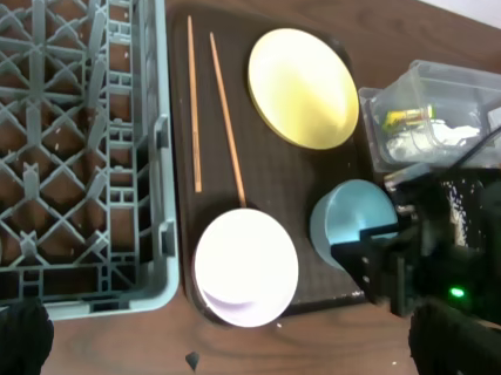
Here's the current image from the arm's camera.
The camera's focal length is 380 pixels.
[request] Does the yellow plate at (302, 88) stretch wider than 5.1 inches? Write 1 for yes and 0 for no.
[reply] 1
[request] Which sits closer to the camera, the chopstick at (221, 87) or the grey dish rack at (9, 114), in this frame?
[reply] the grey dish rack
